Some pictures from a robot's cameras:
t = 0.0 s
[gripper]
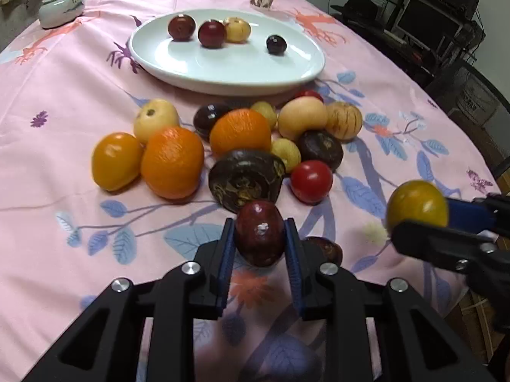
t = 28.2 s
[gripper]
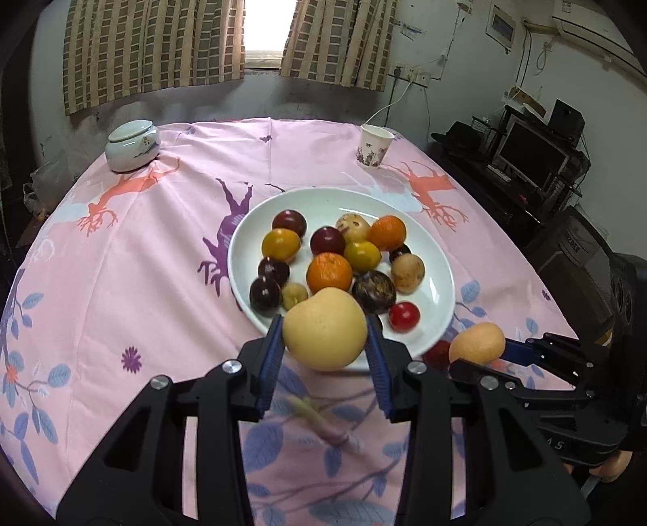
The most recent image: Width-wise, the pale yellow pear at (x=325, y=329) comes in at 3.7 centimeters.
